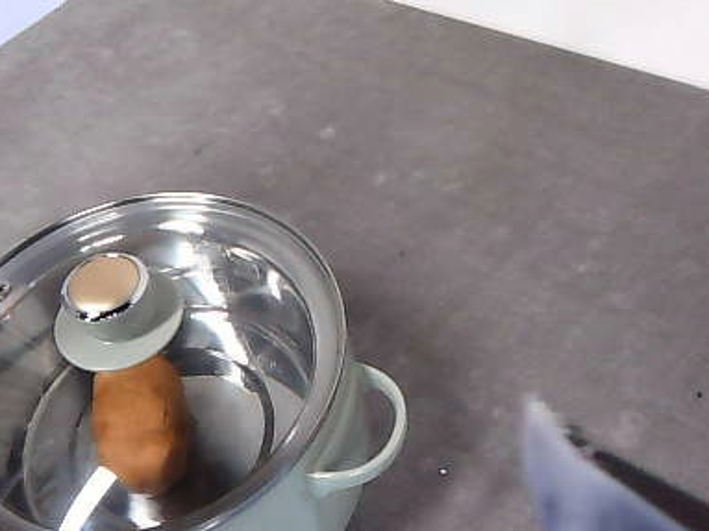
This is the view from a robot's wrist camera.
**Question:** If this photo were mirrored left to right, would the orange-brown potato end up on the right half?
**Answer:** Yes

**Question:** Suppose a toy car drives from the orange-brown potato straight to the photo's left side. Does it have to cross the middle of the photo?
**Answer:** No

